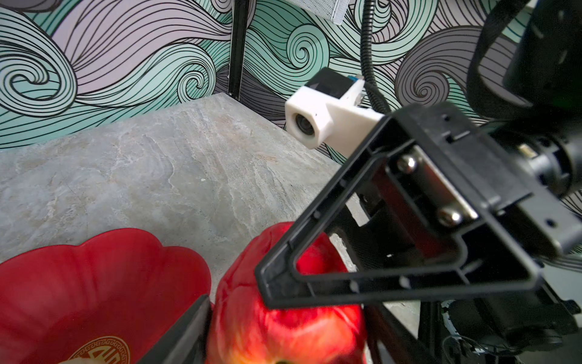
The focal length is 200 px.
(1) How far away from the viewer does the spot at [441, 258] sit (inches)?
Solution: The camera is 2.7 inches from the spot at [441, 258].
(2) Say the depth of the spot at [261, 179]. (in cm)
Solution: That's 46.3 centimeters.
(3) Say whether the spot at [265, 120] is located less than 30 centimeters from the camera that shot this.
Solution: Nope.
